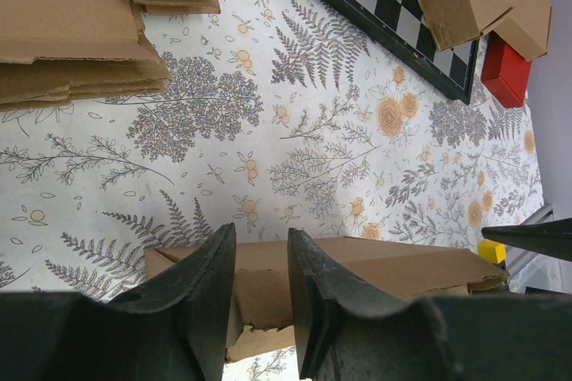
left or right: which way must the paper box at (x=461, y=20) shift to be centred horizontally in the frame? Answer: left
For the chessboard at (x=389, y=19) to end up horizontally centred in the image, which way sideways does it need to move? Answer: left
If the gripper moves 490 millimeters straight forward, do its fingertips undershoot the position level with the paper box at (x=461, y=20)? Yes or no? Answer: No
